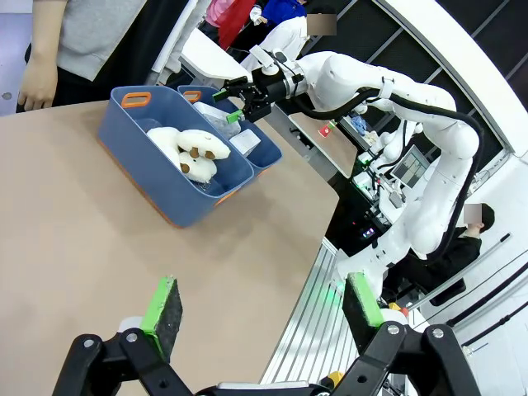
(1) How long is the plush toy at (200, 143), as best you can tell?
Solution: 99 millimetres.
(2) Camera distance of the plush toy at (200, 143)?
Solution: 534 millimetres.
